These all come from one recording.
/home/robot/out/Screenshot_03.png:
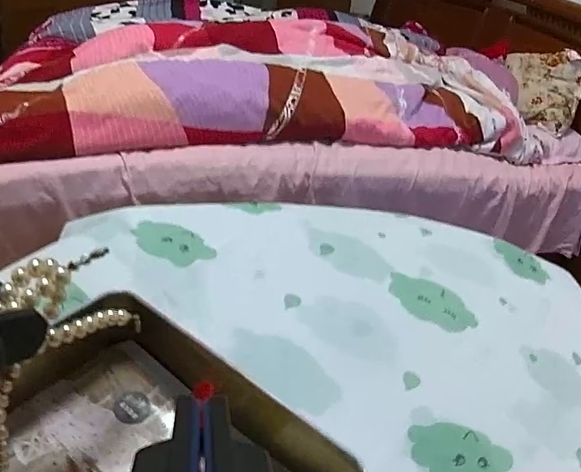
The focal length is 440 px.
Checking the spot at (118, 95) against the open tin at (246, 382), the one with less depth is the open tin at (246, 382).
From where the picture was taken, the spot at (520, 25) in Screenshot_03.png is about 163.0 cm away.
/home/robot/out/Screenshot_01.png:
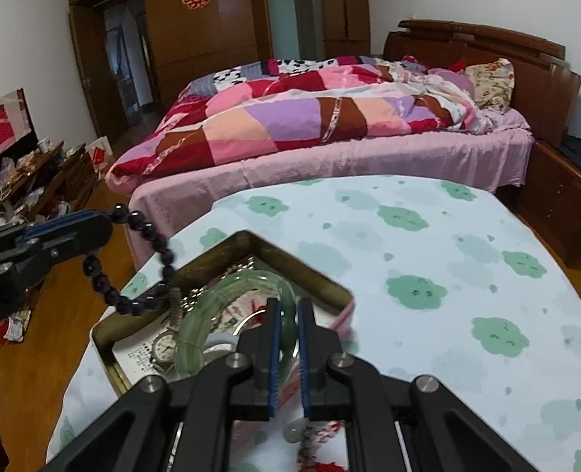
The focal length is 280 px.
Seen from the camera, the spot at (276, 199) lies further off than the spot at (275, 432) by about 22.3 cm.
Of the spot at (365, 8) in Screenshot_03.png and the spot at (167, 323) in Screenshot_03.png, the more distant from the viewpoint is the spot at (365, 8) in Screenshot_03.png.
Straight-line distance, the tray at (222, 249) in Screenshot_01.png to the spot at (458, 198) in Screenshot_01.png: 34.0 cm.
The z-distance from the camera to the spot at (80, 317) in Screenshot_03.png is 18.0 cm.
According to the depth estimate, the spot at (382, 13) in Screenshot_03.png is 249.5 cm from the camera.
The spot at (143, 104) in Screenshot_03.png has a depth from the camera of 75.1 cm.
